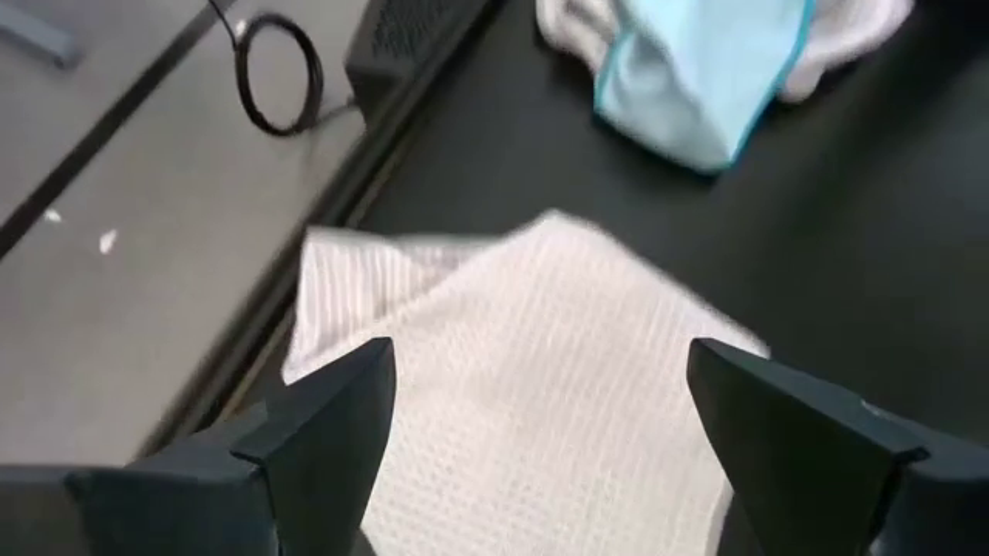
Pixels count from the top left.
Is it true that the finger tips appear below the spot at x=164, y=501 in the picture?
No.
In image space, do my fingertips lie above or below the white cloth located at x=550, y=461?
Above.
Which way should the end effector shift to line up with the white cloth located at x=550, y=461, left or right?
Right.
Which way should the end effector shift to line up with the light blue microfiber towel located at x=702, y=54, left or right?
Right.
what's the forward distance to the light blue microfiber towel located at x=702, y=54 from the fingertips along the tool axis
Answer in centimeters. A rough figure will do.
25 cm.
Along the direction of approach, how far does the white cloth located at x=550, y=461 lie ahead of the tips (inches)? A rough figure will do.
5 in.
